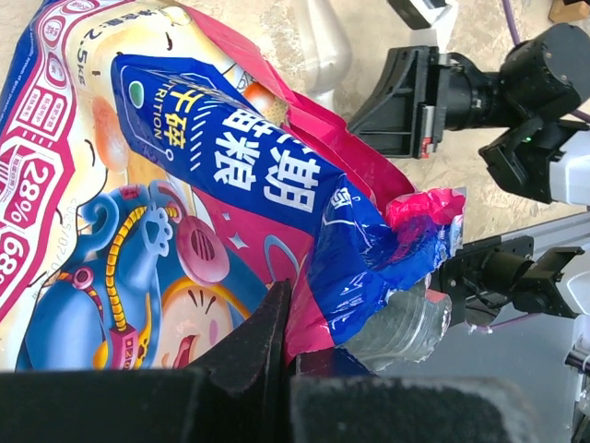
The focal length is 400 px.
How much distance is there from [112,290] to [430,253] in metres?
0.179

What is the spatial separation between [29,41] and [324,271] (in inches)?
10.57

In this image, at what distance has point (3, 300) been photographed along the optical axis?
0.746 feet

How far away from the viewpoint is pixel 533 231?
25.18 inches

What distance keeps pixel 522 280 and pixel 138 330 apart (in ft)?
1.613

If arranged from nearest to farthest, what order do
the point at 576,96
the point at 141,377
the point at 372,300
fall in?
the point at 141,377 < the point at 372,300 < the point at 576,96

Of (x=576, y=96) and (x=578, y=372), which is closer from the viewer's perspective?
(x=576, y=96)

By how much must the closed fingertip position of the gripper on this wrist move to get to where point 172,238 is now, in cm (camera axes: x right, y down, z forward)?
(-6.2, -1.7, 6.0)

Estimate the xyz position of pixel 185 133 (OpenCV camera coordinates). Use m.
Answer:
(-0.041, -0.033, 0.152)

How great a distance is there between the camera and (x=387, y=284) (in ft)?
0.327

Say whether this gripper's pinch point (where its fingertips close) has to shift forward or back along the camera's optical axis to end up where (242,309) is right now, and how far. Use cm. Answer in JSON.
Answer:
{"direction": "forward", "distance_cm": 3.6}

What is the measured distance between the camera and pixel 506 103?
372 millimetres

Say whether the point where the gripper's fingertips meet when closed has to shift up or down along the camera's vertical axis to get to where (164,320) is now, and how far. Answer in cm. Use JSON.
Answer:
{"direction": "down", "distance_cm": 2.6}

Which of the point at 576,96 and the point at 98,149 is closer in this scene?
the point at 98,149

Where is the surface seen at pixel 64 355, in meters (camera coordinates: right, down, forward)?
(-0.122, 0.071, 0.213)

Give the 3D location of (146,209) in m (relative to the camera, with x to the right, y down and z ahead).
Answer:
(-0.081, -0.007, 0.219)

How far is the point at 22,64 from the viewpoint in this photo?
0.851ft

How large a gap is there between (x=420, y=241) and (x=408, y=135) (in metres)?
0.289

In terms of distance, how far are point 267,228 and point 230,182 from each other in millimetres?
23

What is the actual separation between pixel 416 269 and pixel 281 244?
53mm

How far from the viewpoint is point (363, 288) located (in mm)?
97

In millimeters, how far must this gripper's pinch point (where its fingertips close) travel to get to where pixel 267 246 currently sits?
18

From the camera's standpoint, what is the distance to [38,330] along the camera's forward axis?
0.218m

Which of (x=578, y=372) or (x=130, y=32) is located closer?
(x=130, y=32)

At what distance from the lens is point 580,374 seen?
79.8cm

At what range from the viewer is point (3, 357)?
219 mm

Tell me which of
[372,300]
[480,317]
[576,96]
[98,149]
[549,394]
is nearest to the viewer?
[372,300]
